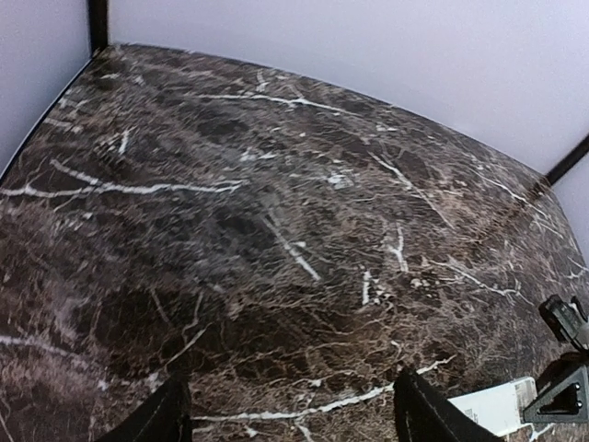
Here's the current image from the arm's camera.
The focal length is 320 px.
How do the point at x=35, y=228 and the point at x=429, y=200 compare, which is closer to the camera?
point at x=35, y=228
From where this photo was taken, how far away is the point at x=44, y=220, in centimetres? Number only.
25.2
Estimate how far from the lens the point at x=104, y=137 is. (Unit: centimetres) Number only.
32.7
